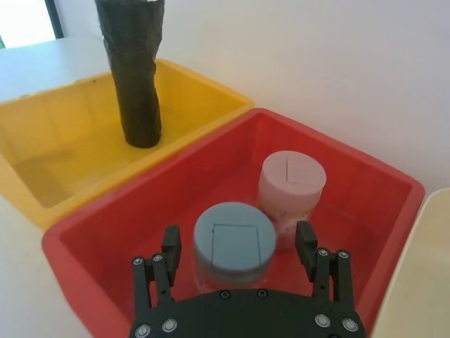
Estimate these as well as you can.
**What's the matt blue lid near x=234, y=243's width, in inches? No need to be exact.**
About 2 inches, judging by the image.

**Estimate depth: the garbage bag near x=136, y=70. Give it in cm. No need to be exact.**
28 centimeters from the camera.

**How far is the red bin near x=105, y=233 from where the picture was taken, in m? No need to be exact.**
0.21 meters.

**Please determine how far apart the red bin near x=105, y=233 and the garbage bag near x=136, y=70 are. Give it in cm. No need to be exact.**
It's about 16 centimeters.

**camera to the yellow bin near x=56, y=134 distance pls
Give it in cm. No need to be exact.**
About 33 centimeters from the camera.

